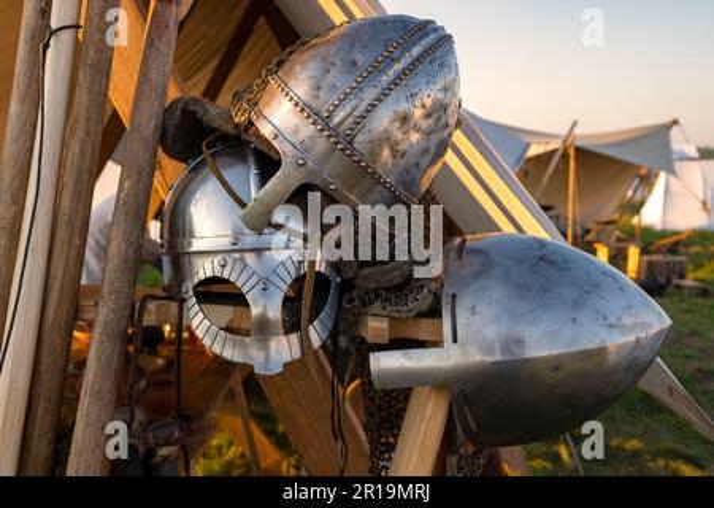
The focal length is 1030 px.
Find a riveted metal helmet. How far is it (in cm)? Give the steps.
Pixel: (532, 340)
Endpoints: (373, 369), (665, 315)
Apparent size = sqrt((665 - 373)^2 + (369 - 315)^2) = 297 px
True size ≈ 30.0 cm
Distance = focal length * true size / apparent size = 1030 * 30.0 / 297 = 104.0 cm
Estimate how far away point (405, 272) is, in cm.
105.0
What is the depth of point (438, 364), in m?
1.029
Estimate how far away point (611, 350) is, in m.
1.030
